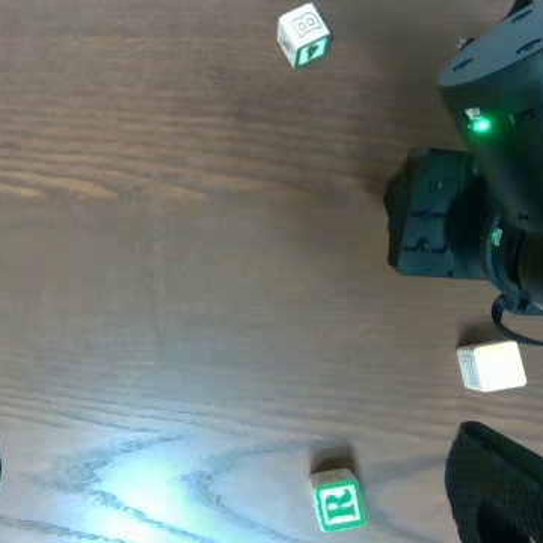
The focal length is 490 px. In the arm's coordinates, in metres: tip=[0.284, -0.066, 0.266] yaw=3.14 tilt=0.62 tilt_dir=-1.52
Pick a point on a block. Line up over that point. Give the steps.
Block: pixel (490, 361)
Going straight down, the gripper lands at: (231, 378)
Offset right in the picture ≈ 0.175 m
Offset up in the picture ≈ 0.013 m
Picture right, in the arm's axes = (cos(yaw), sin(yaw)) = (cos(3.14), sin(3.14)) = (-1.000, 0.002)
Picture up, in the arm's axes = (-sin(yaw), cos(yaw)) = (-0.002, -1.000)
Move = offset right × picture right + offset up × picture up = 0.175 × (-1.000, 0.002) + 0.013 × (-0.002, -1.000) = (-0.175, -0.013) m
New position = tip + move = (0.284, -0.066) + (-0.175, -0.013) = (0.109, -0.079) m
Distance to move = √((-0.175)² + (-0.013)²) = 0.175 m
Lined up to begin with (within 0.02 m)? 0.175 ≥ 0.02, so no
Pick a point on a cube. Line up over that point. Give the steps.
Cube: pixel (302, 30)
Going straight down, the gripper lands at: (231, 378)
Offset right in the picture ≈ 0.055 m
Offset up in the picture ≈ 0.261 m
Picture right, in the arm's axes = (cos(yaw), sin(yaw)) = (cos(3.14), sin(3.14)) = (-1.000, 0.002)
Picture up, in the arm's axes = (-sin(yaw), cos(yaw)) = (-0.002, -1.000)
Move = offset right × picture right + offset up × picture up = 0.055 × (-1.000, 0.002) + 0.261 × (-0.002, -1.000) = (-0.056, -0.261) m
New position = tip + move = (0.284, -0.066) + (-0.056, -0.261) = (0.228, -0.327) m
Distance to move = √((-0.056)² + (-0.261)²) = 0.267 m
Lined up to begin with (within 0.02 m)? 0.267 ≥ 0.02, so no
